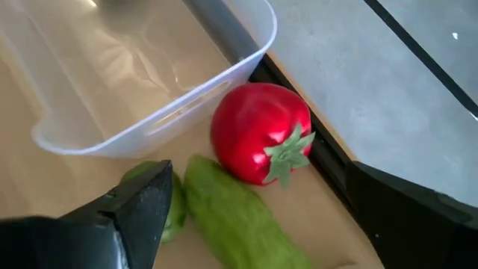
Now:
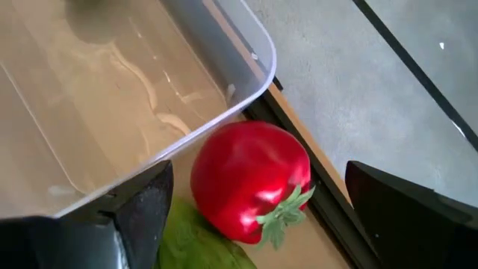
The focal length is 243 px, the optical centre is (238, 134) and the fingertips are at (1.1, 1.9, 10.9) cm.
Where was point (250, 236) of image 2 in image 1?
[261, 171]
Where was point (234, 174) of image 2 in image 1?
[246, 119]
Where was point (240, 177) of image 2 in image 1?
[251, 121]
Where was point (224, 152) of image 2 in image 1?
[237, 104]
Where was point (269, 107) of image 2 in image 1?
[275, 77]
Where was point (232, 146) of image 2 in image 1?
[244, 99]
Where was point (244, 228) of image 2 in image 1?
[255, 164]
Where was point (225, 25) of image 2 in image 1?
[237, 11]
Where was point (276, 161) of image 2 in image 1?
[280, 107]
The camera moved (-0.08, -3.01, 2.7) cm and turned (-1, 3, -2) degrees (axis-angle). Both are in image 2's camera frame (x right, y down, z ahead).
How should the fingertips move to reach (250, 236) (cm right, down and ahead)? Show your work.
Match in image 1: (261, 171)
Lens distortion: small
With the camera's turn undone = (261, 171) rotated by (1, -3, 2) degrees = (247, 167)
Parallax in y = 167 − 236 = -69 px
Pixels from centre = 167 − 134 = 33 px
Depth = (focal length × move down − pixels from centre × move ahead) / parallax = (243 × (-3.01) − 33 × 2.7) / (-69) = (-731.43 − 89.1) / (-69) = -820.53 / (-69) = 11.9 cm
Right of the camera = (x − centre x) × depth / focal length = (250 − 238) × 11.9 / 243 = 0.6 cm
Down from the camera = (y − centre y) × depth / focal length = (236 − 134) × 11.9 / 243 = 5.0 cm
Offset = (right, down, depth) − fingertips = (0.6, 5.0, 11.9) − (1.1, 1.9, 10.9) = (-0.5, 3.1, 1.0) cm
Is that point where the fingertips would close? no
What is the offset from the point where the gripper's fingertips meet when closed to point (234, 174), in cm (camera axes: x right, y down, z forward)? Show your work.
Match in image 1: (246, 119)
Lens distortion: small
With the camera's turn undone = (246, 119) rotated by (1, -3, 2) degrees = (234, 115)
Parallax in y = 115 − 174 = -59 px
Pixels from centre = 115 − 134 = -19 px
Depth = (focal length × move down − pixels from centre × move ahead) / parallax = (243 × (-3.01) − (-19) × 2.7) / (-59) = (-731.43 − (-51.3)) / (-59) = -680.13 / (-59) = 11.5 cm
Right of the camera = (x − centre x) × depth / focal length = (234 − 238) × 11.5 / 243 = -0.2 cm
Down from the camera = (y − centre y) × depth / focal length = (174 − 134) × 11.5 / 243 = 1.9 cm
Offset = (right, down, depth) − fingertips = (-0.2, 1.9, 11.5) − (1.1, 1.9, 10.9) = (-1.3, 0.0, 0.6) cm
Is that point where the fingertips would close? maybe
